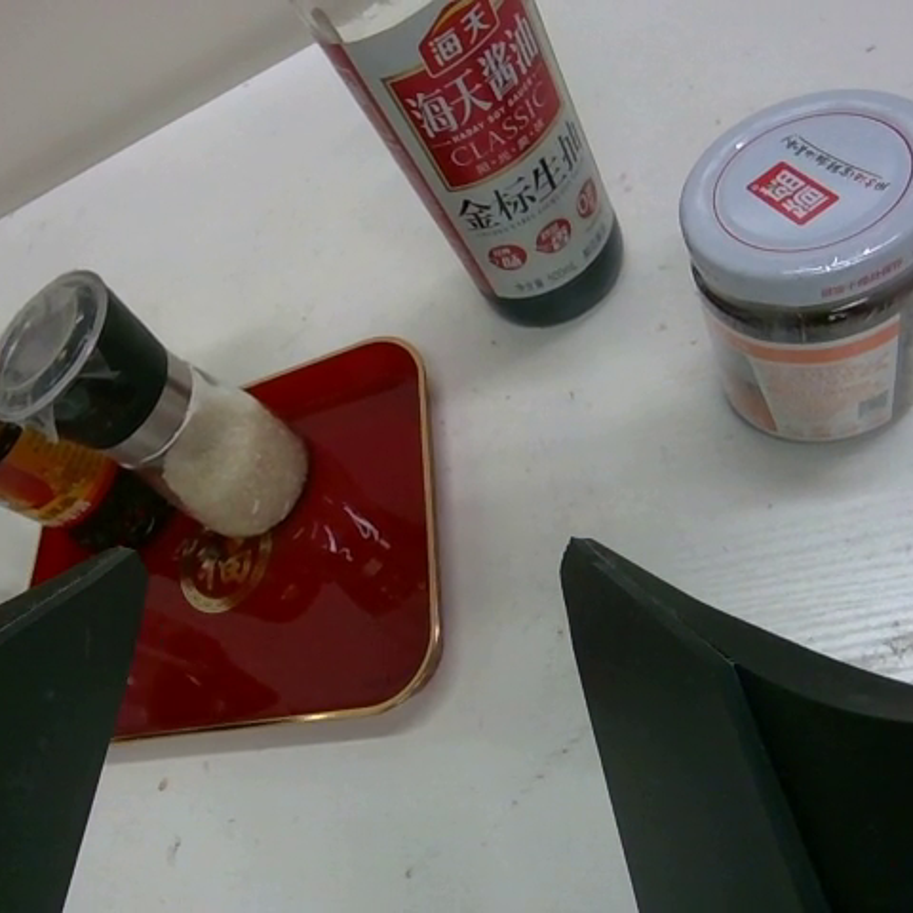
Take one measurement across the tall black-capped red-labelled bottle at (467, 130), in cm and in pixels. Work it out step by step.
Physical size ≈ 5.9 cm
Edge pixels: (404, 172), (558, 71)
Size in the image = √((558 - 404)² + (172 - 71)²) = 184 px
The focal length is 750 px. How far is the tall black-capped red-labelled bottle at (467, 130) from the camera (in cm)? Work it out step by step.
Depth = focal length · physical size / size in the image = 750 · 5.9 / 184 = 24.0 cm
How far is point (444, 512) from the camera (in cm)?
31.4
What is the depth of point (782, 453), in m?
0.257
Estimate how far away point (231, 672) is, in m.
0.331
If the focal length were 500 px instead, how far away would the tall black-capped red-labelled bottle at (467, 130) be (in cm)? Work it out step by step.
Depth = focal length · physical size / size in the image = 500 · 5.9 / 184 = 16.0 cm
